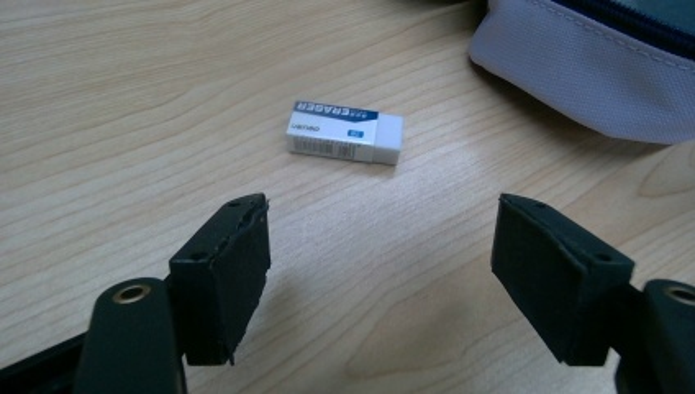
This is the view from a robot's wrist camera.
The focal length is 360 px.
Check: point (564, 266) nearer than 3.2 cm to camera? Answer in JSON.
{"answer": false}
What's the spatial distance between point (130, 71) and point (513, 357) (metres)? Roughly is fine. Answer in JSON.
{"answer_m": 0.19}
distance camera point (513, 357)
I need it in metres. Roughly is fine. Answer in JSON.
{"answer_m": 0.11}
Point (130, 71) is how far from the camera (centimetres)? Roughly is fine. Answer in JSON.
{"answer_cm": 16}
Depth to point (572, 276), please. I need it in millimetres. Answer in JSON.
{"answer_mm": 66}
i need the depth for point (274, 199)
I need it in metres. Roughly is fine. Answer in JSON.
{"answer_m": 0.13}
